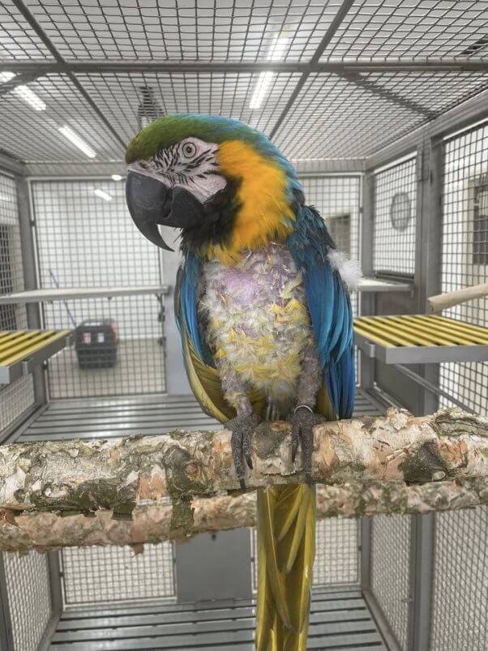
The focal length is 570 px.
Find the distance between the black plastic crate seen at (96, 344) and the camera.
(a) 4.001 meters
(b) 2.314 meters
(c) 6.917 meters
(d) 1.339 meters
(a) 4.001 meters
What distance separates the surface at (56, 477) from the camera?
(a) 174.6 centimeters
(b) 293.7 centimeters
(a) 174.6 centimeters
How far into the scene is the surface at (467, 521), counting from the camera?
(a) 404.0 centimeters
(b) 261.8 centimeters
(b) 261.8 centimeters
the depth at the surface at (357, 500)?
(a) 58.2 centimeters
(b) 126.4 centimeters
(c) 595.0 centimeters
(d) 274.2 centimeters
(d) 274.2 centimeters
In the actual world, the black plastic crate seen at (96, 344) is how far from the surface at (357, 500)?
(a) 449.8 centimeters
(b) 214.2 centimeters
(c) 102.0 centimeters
(b) 214.2 centimeters
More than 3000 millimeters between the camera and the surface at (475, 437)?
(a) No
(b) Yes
(a) No
